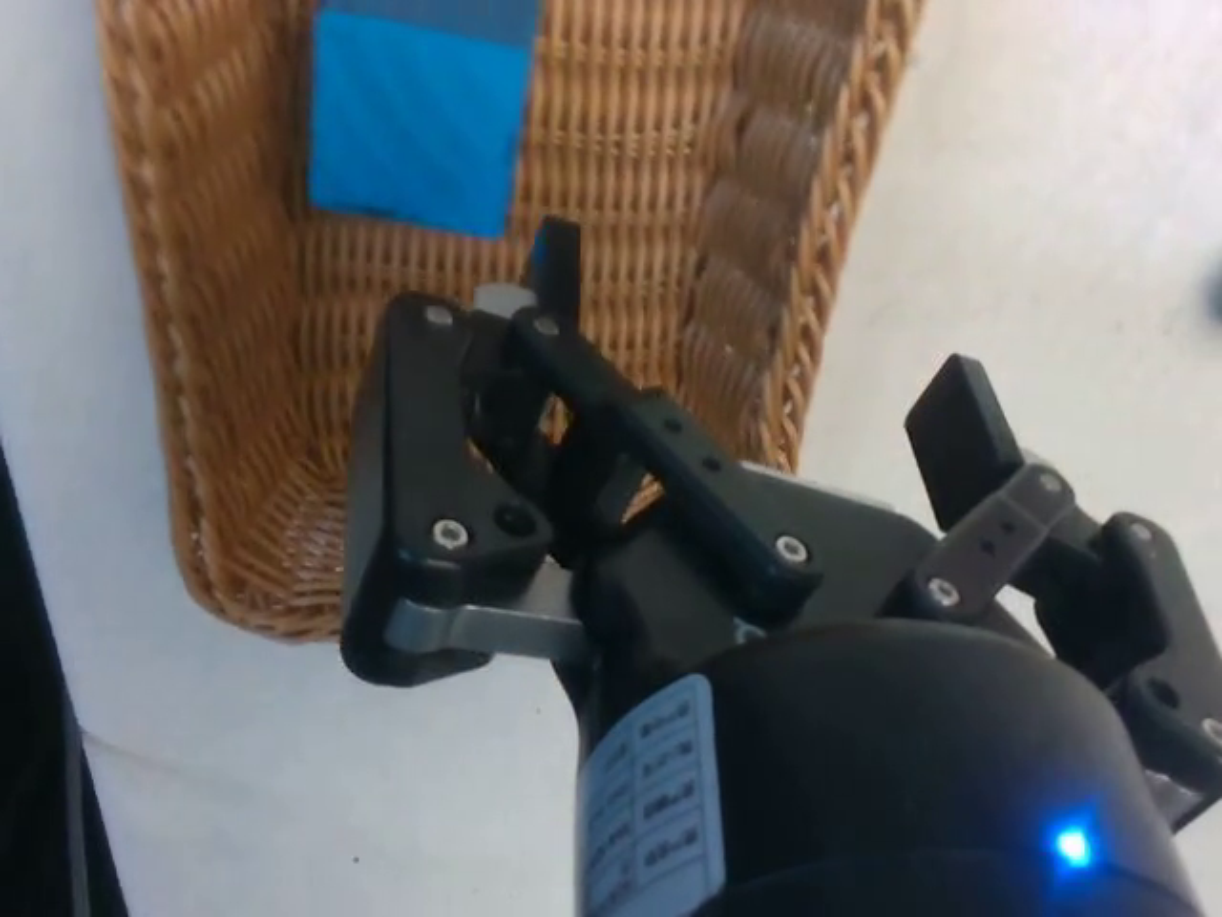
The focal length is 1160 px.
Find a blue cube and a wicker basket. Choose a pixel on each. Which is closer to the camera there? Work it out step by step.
Blue cube: at (422, 115), depth ≈ 28.1 cm
Wicker basket: at (212, 383), depth ≈ 34.2 cm
Compare the depths: 28.1 < 34.2
Closer to the camera: blue cube
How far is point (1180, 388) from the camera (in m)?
0.415
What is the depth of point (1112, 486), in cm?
44.2
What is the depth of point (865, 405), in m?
0.418
